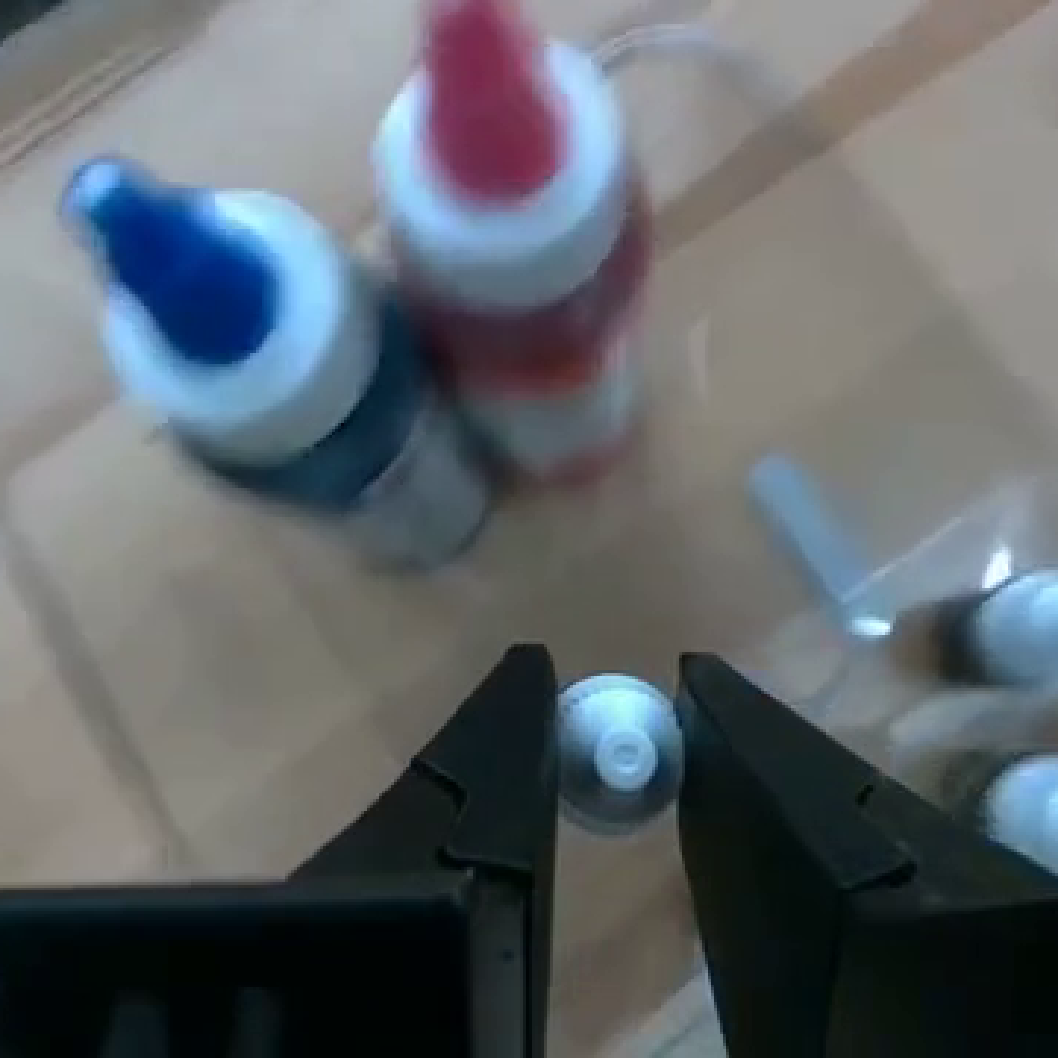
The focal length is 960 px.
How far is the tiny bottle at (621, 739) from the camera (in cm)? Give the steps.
True size ≈ 1.6 cm
Edge pixels: (621, 674), (621, 833)
Size in pixels = 833 - 674 = 159 px
Distance = focal length * true size / size in pixels = 960 * 1.6 / 159 = 9.7 cm
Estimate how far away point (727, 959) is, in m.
0.08
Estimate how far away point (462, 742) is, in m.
0.08
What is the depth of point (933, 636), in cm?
18.9
